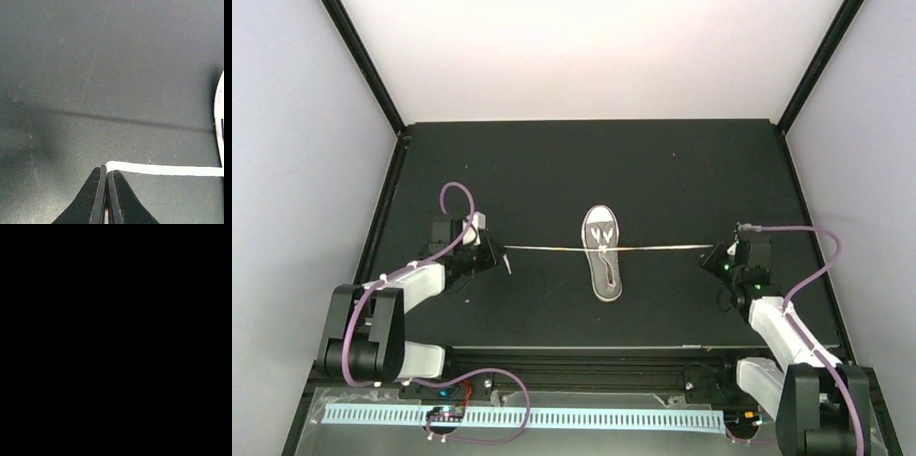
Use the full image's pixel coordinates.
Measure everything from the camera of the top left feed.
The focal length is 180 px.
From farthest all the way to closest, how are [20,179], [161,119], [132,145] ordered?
[161,119], [132,145], [20,179]

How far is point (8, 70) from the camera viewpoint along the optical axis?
0.109 m

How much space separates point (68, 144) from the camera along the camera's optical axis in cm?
12.9

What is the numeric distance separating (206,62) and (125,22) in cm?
14.4

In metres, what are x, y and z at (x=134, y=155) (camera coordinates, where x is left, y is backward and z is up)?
(-0.021, -0.165, -0.039)

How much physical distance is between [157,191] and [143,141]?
0.053 metres

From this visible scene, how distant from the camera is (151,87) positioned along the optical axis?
0.184 metres

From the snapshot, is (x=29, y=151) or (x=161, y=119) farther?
(x=161, y=119)

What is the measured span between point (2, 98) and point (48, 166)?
5.1 cm

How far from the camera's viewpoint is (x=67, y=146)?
0.128 meters

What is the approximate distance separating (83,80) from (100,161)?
0.064m

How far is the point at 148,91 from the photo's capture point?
18.1cm

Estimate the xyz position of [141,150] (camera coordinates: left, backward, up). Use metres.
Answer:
(-0.028, -0.170, -0.035)

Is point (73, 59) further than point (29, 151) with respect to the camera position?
Yes

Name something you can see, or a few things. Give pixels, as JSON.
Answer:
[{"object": "lace", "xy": [165, 170]}]

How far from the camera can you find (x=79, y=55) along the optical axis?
0.139 metres

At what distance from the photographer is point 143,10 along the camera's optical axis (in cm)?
18.6

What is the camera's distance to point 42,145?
0.118m
